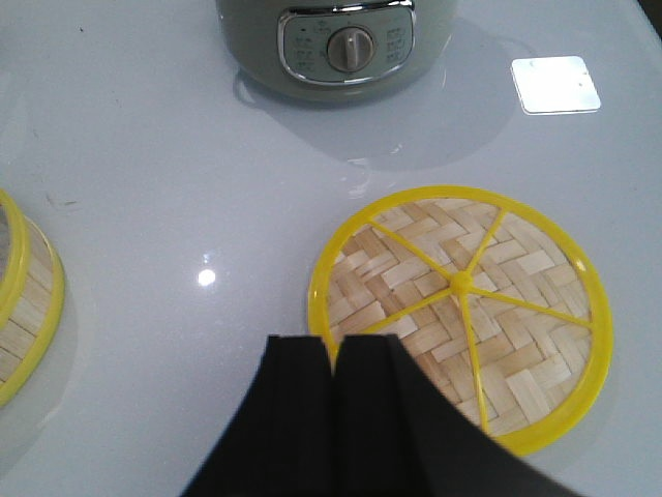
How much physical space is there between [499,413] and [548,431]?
0.033 metres

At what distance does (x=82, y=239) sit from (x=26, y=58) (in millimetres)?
285

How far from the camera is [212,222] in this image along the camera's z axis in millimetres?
458

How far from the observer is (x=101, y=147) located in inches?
20.18

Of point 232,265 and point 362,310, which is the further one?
point 232,265

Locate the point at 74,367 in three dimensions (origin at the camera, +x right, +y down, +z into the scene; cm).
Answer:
(-19.1, 9.8, 38.8)

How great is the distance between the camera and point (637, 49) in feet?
1.843

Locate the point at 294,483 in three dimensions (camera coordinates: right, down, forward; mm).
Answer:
(-5, 34, 71)

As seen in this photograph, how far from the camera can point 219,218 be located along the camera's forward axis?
45.9cm

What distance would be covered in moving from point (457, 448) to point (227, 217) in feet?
1.324

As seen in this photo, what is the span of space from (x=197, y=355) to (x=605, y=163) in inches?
15.76

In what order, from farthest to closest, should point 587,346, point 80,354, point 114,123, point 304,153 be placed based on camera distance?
point 114,123 > point 304,153 > point 80,354 > point 587,346

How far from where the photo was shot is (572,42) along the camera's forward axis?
0.572m

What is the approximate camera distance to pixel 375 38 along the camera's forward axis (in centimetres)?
44.1

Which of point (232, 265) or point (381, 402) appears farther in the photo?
point (232, 265)

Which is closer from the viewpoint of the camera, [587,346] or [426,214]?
[587,346]

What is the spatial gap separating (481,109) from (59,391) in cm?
45.3

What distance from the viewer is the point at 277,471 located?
0.073m

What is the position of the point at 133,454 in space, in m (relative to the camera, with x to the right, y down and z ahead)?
(-0.133, 0.149, 0.352)

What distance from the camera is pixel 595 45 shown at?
0.568 metres

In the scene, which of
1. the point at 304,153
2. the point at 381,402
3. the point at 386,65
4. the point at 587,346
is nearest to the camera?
the point at 381,402

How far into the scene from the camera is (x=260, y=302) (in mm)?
411

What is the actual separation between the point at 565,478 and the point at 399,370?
305 millimetres
